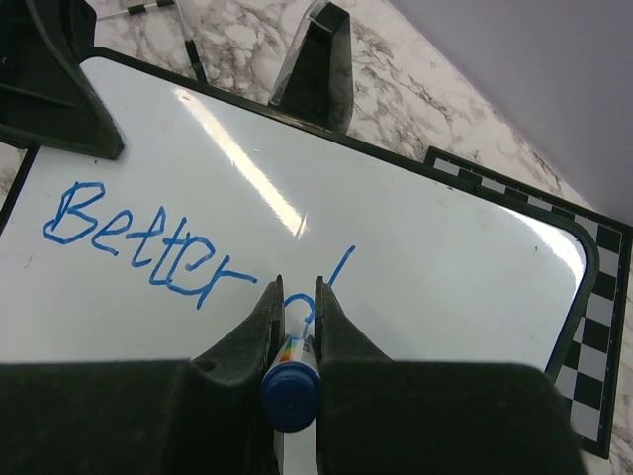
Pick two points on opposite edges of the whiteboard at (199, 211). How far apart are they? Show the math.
Actual size ≈ 28.0 cm
Endpoints: (13, 209), (527, 215)
Apparent size = √((527 − 13)² + (215 − 209)²) = 514 px
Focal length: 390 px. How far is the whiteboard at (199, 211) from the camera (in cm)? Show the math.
Depth = focal length × actual size / apparent size = 390 × 28.0 / 514 = 21.2 cm
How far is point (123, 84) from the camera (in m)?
0.219
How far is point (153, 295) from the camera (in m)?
0.202
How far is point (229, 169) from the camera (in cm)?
20.6
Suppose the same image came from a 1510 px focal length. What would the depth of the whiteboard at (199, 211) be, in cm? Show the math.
Depth = focal length × actual size / apparent size = 1510 × 28.0 / 514 = 82.3 cm
